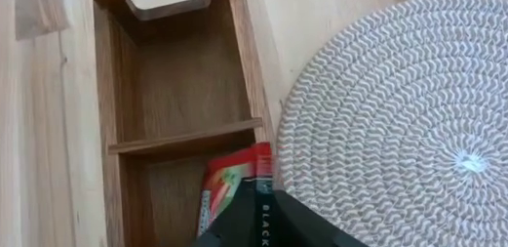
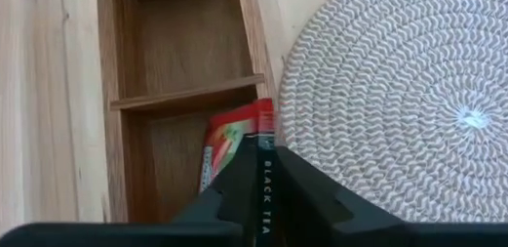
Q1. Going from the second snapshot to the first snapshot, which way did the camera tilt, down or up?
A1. up

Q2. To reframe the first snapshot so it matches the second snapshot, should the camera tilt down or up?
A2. down

